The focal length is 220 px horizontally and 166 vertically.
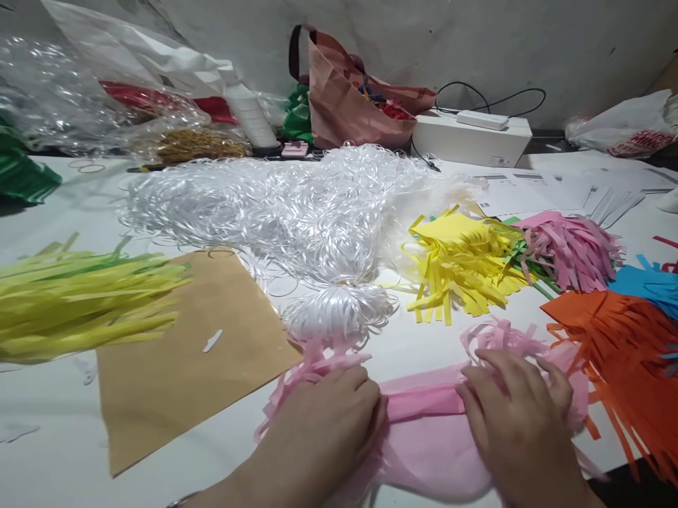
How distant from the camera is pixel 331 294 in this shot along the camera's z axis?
305 millimetres

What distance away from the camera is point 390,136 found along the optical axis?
60.6 centimetres

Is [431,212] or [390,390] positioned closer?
[390,390]

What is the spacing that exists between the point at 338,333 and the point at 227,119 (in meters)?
0.772

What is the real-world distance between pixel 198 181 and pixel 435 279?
0.468 metres

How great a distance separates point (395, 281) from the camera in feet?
1.145

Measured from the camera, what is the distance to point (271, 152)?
74.6 cm

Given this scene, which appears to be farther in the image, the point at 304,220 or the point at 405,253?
the point at 304,220

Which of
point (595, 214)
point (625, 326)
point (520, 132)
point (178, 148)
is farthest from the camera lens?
point (178, 148)

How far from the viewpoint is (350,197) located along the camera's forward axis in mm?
418

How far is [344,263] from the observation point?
1.078 ft

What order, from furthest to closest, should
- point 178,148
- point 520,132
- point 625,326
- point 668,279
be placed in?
1. point 178,148
2. point 520,132
3. point 668,279
4. point 625,326

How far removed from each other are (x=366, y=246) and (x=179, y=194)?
0.330 meters

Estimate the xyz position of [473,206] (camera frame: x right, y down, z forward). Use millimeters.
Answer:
(304, -149, 454)

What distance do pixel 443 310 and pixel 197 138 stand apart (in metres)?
0.794

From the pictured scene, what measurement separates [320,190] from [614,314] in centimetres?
54.5

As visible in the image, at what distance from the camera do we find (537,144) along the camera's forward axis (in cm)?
69.1

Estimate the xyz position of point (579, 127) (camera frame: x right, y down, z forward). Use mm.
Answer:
(927, -683, 627)

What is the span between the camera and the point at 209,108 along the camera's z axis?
69.8cm

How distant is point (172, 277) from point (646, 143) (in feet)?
4.443

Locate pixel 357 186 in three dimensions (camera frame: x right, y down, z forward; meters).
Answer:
(0.036, -0.167, 0.426)

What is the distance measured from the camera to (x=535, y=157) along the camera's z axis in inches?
24.03

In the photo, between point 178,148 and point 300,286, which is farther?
point 178,148
